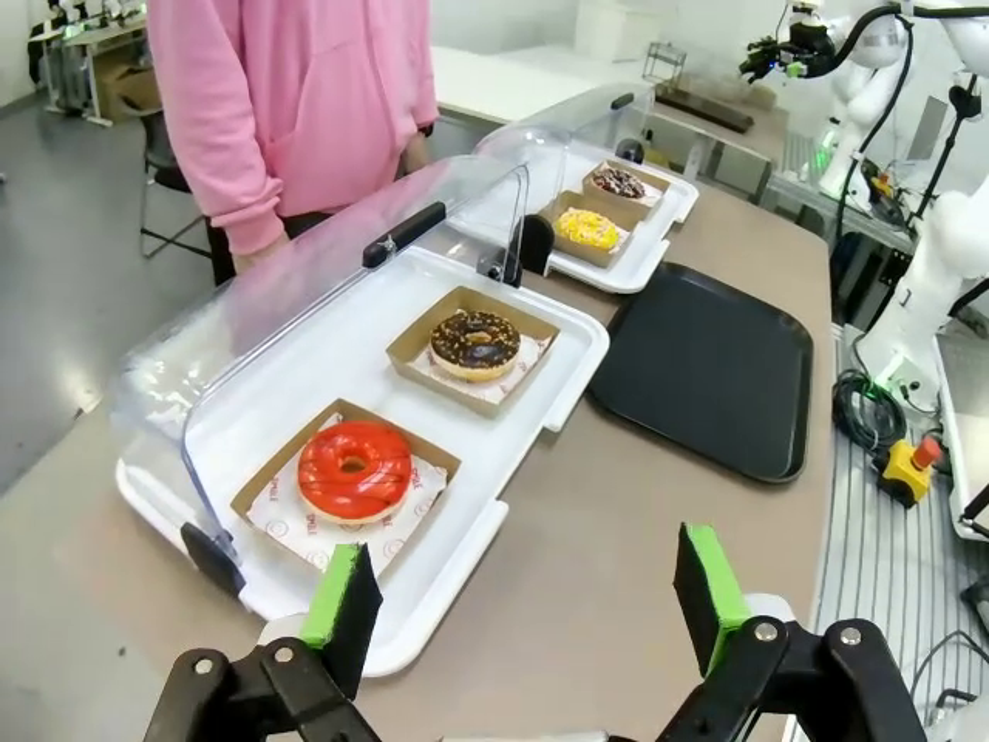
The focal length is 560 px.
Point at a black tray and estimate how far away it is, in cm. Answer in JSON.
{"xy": [705, 367], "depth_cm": 63.2}
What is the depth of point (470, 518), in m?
0.45
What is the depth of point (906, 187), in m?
1.76
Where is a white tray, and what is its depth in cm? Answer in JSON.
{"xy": [365, 317], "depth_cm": 60.8}
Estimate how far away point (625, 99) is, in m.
0.73
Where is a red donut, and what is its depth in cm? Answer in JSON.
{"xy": [356, 464], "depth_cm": 44.4}
